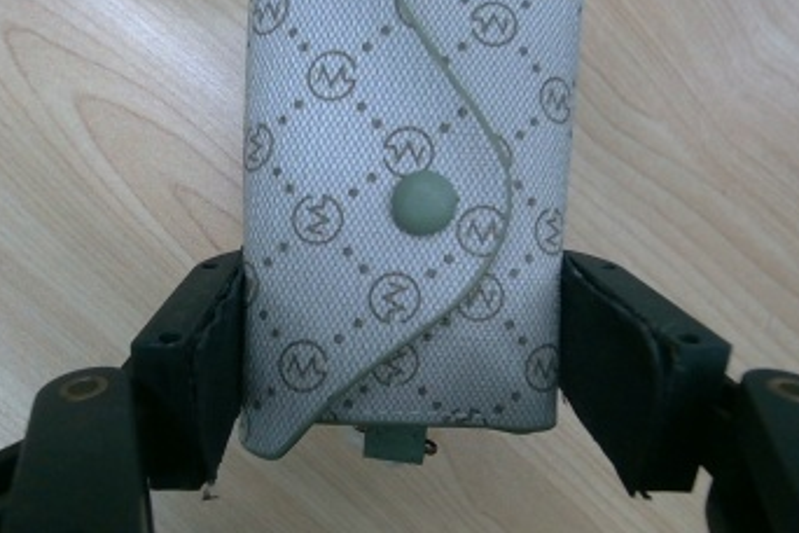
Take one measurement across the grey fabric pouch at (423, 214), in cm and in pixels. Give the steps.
Actual size ≈ 5.4 cm
Edge pixels: (245, 213), (561, 216)
Size in pixels = √((561 − 245)² + (216 − 213)²) = 316 px
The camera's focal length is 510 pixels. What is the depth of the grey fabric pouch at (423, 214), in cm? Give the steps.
Distance = focal length × actual size ÷ size in pixels = 510 × 5.4 ÷ 316 = 8.7 cm
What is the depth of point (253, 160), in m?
0.09
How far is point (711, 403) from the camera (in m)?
0.07
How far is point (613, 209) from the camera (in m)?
0.17
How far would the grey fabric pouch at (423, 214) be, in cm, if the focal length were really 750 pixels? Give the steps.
Distance = focal length × actual size ÷ size in pixels = 750 × 5.4 ÷ 316 = 12.8 cm
